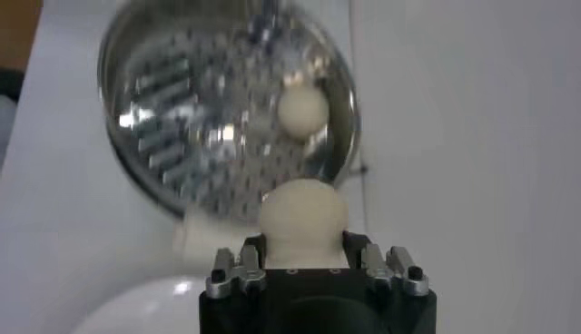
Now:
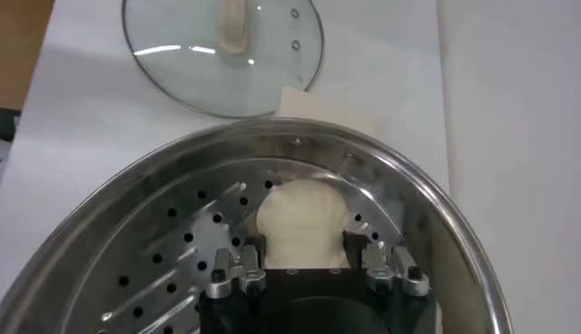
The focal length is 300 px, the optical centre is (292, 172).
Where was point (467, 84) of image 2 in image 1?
[365, 25]
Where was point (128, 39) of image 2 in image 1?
out of view
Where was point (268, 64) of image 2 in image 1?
out of view
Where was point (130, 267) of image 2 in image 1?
[150, 63]
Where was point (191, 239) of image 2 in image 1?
[183, 57]
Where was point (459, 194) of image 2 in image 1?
[360, 95]
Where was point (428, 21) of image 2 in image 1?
out of view
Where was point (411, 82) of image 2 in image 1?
[327, 22]
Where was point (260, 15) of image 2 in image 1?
out of view
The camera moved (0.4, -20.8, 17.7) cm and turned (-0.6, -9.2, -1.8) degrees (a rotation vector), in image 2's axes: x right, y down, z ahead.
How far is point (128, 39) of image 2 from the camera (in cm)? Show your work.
Same point in image 1: out of view, so can't triangulate
Estimated depth ≈ 39.3 cm
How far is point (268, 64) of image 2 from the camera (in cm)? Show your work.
Same point in image 1: out of view, so can't triangulate
Estimated depth ≈ 44.1 cm
